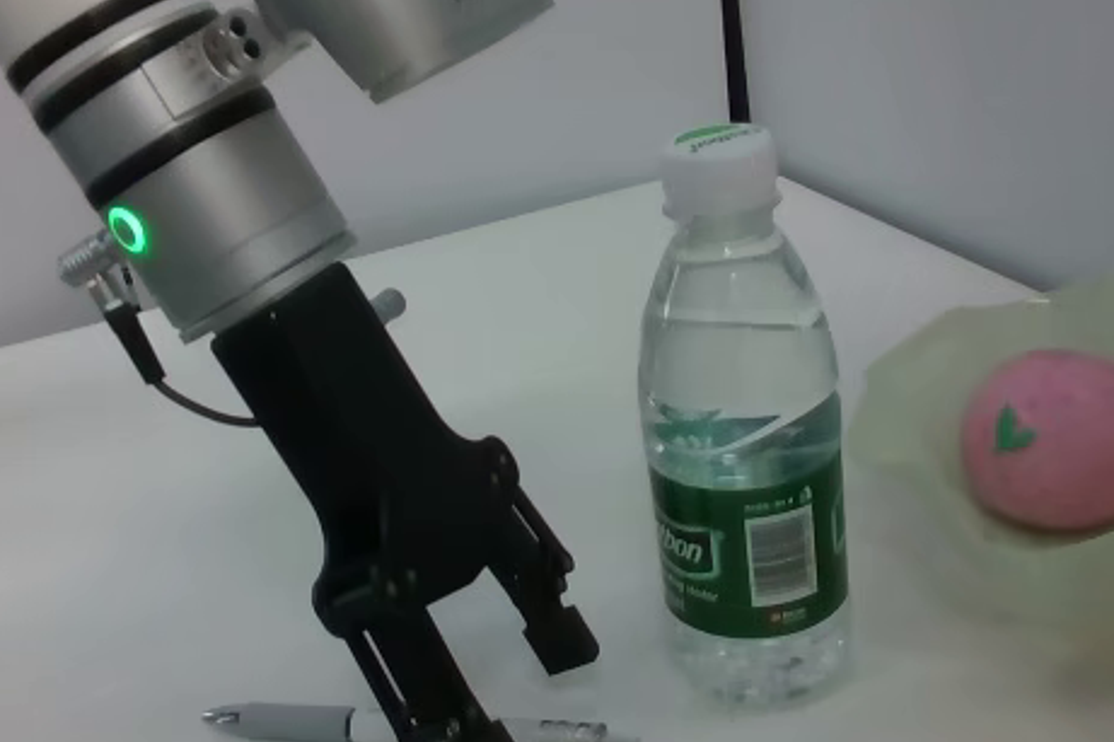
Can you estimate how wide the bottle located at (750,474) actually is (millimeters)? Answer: 58 mm
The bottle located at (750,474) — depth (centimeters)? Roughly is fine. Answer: 42 cm
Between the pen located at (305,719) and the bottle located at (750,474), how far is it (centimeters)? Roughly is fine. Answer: 17 cm
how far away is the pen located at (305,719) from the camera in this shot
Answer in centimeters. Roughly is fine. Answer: 48 cm
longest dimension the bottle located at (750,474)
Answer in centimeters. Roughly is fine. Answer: 18 cm
